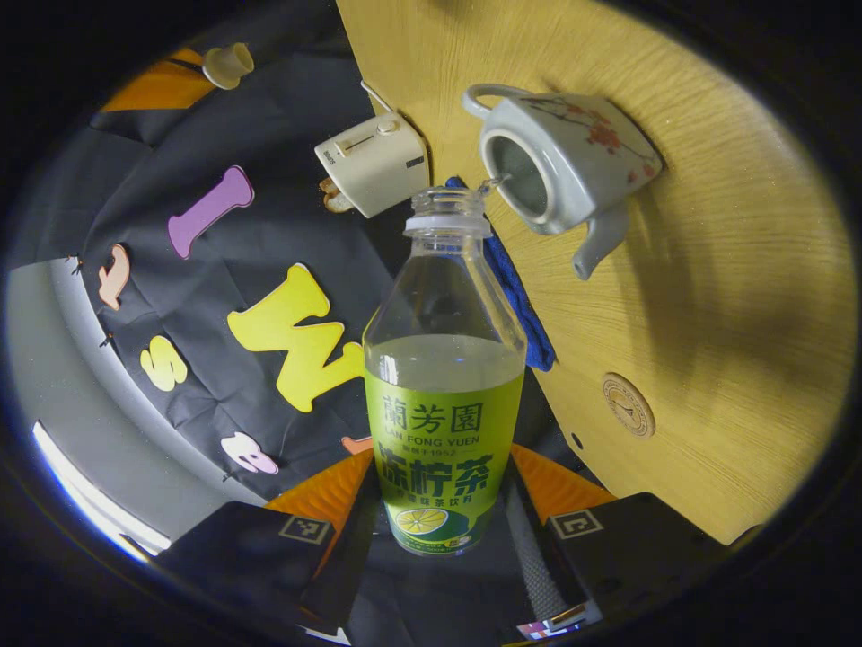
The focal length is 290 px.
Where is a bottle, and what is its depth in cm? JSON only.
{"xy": [443, 338], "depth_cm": 8.7}
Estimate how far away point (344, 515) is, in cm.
7.5
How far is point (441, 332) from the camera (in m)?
0.09
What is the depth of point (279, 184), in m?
0.51
